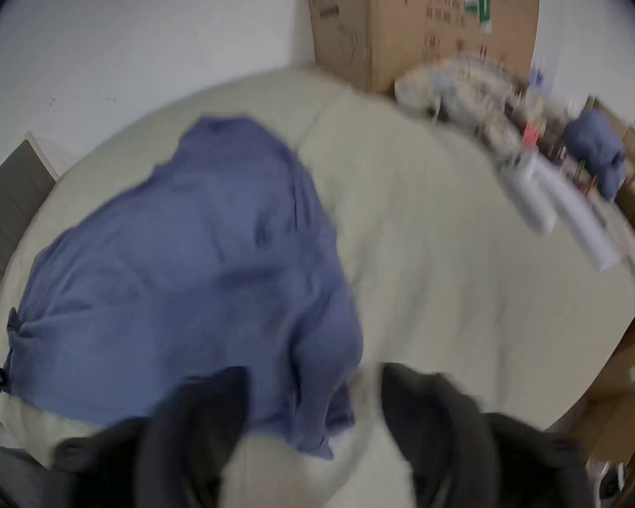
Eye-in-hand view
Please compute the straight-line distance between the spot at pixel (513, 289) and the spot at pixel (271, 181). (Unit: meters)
Approximately 0.267 m.
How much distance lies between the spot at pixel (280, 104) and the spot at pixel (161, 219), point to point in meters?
Approximately 0.337 m.
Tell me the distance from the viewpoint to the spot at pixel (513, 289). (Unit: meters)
Approximately 0.165 m.
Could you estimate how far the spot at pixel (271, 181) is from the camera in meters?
Approximately 0.238 m.
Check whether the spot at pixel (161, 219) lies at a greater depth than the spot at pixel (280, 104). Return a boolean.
False
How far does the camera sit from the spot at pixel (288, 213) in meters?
Approximately 0.214 m.
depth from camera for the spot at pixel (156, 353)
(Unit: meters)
Approximately 0.150 m.
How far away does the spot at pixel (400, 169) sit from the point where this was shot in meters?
Approximately 0.258 m.
